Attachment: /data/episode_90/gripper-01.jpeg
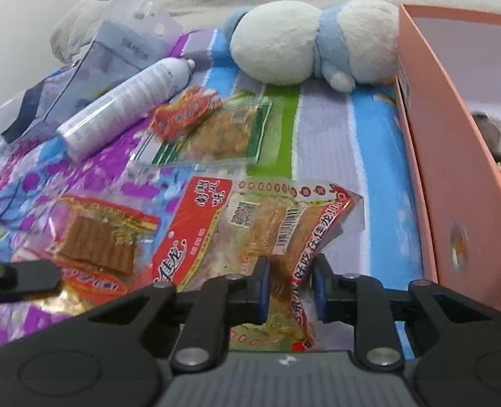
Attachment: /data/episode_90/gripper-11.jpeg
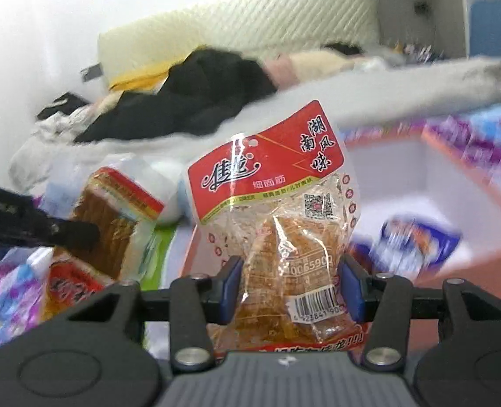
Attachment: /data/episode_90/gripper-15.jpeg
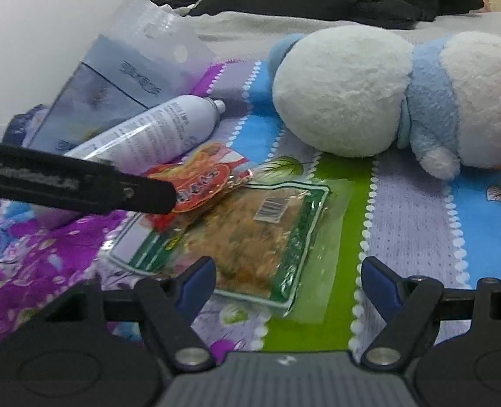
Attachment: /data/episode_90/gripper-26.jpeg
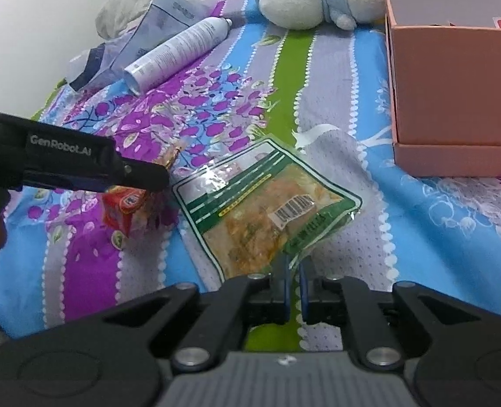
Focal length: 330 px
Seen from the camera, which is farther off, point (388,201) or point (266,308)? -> That would be point (388,201).
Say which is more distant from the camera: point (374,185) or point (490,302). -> Point (374,185), by depth.
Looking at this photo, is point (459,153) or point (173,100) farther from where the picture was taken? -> The more distant is point (173,100).
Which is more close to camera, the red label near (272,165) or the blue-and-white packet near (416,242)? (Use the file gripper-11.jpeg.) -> The red label is nearer.
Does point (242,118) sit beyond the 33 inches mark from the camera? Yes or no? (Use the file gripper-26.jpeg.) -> no
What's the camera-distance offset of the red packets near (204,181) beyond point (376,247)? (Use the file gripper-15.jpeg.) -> Just about 2.3 inches.
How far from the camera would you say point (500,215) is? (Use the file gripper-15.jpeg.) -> Depth: 6.6 inches.
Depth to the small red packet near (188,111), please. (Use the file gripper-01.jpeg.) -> That's 14.3 inches.
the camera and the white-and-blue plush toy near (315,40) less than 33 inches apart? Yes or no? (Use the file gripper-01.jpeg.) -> yes
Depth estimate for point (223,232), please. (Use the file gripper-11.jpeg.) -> Approximately 6.5 inches.
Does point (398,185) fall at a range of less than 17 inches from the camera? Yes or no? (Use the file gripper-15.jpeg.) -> yes
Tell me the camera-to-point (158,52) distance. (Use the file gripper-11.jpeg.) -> Its depth is about 70.2 inches.
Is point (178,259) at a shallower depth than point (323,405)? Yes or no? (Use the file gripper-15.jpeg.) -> no
